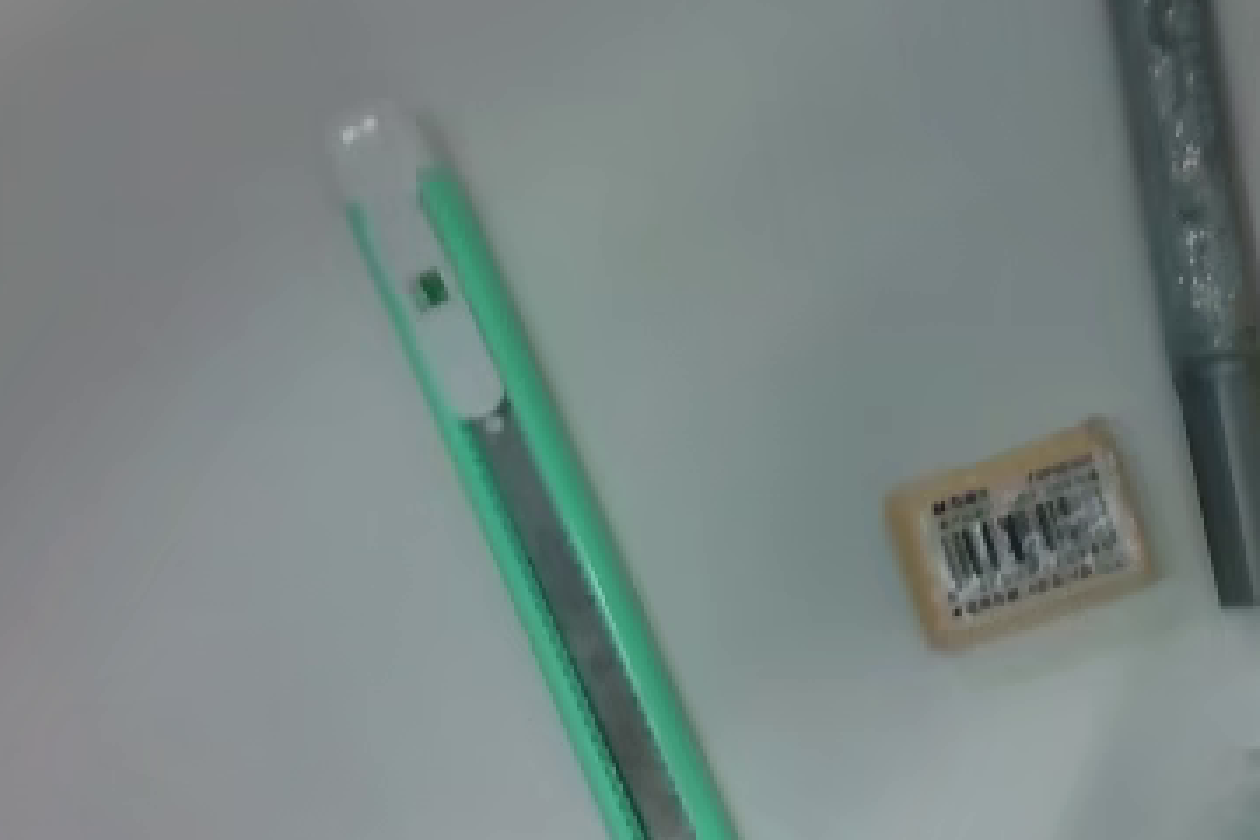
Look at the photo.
How far are the green art knife at (547, 586) and the grey glue at (1188, 309) from each other, in metres? -> 0.096
Planning a pinch grasp: is the eraser at (1027, 533) narrower than the 0.01 metres finger gap? -> No
Figure out the length of the eraser at (1027, 533). Give it in metres. -> 0.032
What is the depth value of the grey glue at (1188, 309), in metres? -> 0.282
